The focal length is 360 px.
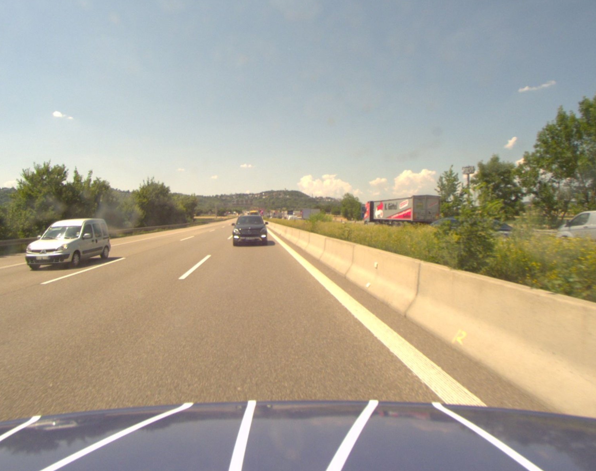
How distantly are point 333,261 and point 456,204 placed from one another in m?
41.0

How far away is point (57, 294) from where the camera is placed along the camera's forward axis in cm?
797

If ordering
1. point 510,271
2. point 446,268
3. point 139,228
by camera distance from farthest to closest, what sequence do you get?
point 139,228 → point 446,268 → point 510,271

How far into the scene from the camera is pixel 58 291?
836cm

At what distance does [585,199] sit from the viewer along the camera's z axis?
29785 mm

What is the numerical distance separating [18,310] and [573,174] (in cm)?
3608

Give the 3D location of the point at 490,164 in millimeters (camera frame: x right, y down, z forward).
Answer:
(19774, -7579, 40637)

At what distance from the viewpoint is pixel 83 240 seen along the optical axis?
12450 mm

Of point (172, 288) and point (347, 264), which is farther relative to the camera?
point (347, 264)

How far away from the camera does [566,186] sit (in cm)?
3343

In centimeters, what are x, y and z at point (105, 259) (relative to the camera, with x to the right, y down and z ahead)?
(-823, 102, 1426)

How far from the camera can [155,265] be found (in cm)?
1295

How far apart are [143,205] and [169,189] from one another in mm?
13492

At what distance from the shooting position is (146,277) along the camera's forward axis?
10210 millimetres

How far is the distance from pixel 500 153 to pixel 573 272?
4086 cm

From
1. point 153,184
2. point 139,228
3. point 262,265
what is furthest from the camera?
point 153,184

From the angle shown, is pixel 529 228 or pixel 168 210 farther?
pixel 168 210

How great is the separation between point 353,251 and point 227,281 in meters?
3.35

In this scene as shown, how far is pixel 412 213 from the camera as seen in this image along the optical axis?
3503cm

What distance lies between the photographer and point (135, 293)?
8.04 m

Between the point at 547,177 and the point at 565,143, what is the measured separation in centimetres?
431

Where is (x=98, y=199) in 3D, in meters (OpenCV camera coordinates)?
(-22.27, -3.92, 37.00)

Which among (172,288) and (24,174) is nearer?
(172,288)
